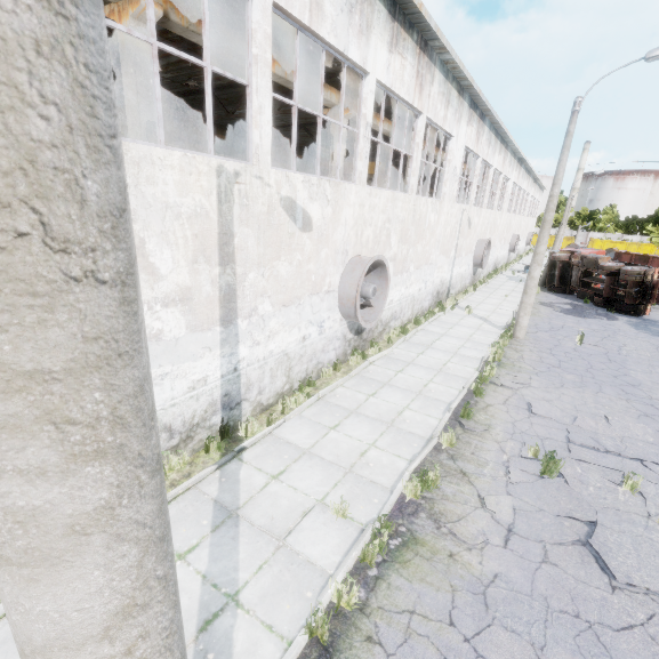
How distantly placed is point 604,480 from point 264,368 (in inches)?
291

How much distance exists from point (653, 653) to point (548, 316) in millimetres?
18064

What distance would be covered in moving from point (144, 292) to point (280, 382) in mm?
4274

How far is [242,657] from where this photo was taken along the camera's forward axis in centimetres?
395

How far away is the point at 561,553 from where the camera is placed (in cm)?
547

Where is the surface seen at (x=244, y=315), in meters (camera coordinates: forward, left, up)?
(7.55, 1.73, 0.27)

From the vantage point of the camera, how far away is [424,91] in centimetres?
1252

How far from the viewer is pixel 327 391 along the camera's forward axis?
32.4 feet

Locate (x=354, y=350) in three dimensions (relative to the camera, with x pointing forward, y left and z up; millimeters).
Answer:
(12058, -836, -698)

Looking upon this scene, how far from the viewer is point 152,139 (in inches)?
330

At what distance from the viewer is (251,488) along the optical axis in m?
6.40

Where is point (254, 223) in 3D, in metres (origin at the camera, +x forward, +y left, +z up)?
(7.21, 1.46, 2.06)

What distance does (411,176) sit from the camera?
1352cm

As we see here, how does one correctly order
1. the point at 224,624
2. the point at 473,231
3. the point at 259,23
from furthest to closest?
the point at 473,231 > the point at 259,23 > the point at 224,624

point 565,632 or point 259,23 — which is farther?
point 259,23

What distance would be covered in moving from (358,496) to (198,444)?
329cm

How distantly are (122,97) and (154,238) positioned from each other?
22023 mm

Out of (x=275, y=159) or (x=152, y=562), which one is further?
(x=275, y=159)

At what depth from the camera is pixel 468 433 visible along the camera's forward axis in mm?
8460

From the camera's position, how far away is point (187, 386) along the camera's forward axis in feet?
21.9

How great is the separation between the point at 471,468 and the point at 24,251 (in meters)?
8.00

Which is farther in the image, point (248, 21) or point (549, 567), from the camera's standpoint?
point (248, 21)

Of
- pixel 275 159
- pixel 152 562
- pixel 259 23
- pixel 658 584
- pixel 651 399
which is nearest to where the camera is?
pixel 152 562
